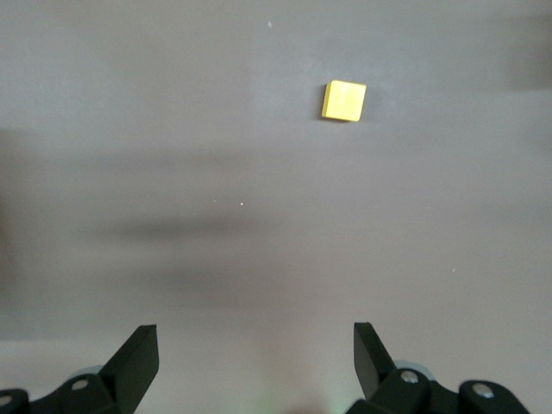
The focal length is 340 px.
Is the yellow block inside 500 mm of the manipulator's finger tips? Answer: Yes
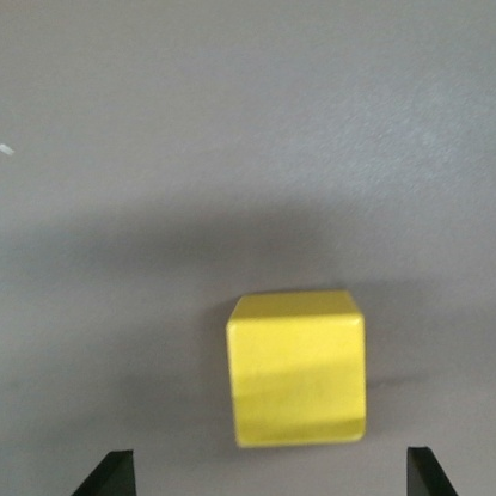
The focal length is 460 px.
Is the yellow block inside 100 mm of the manipulator's finger tips? Answer: Yes
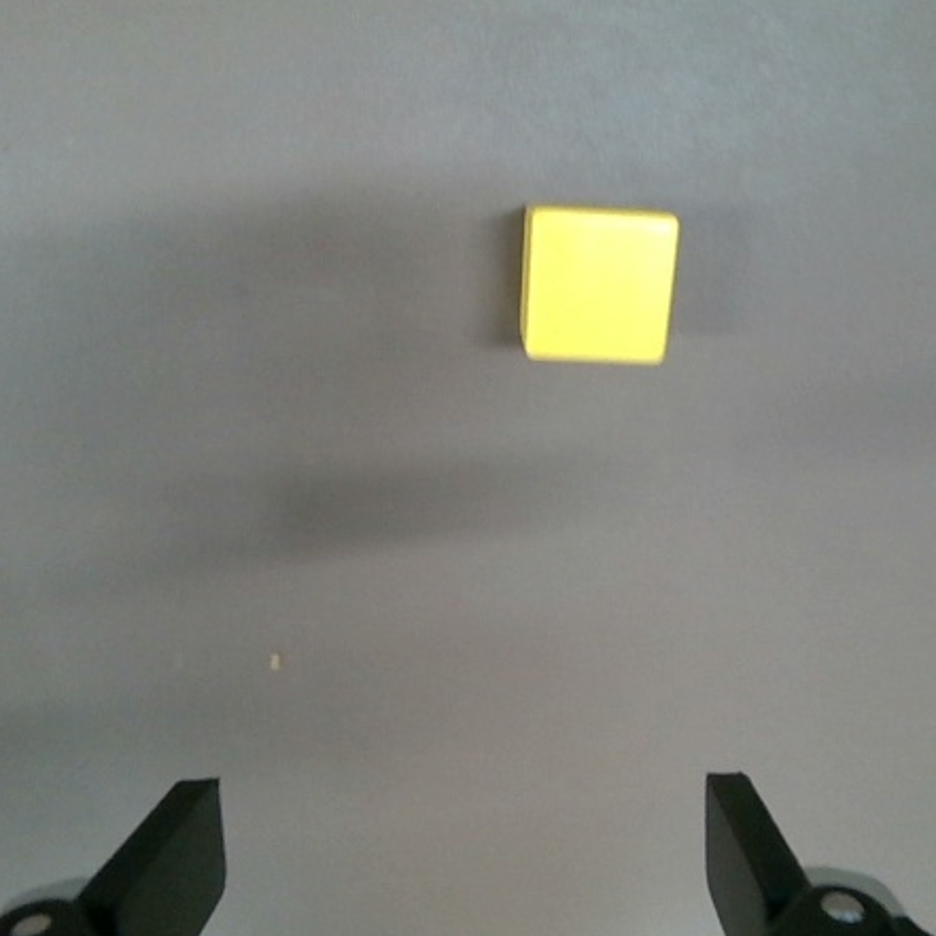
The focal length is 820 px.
Is the yellow block inside 400 mm of the manipulator's finger tips? Answer: Yes
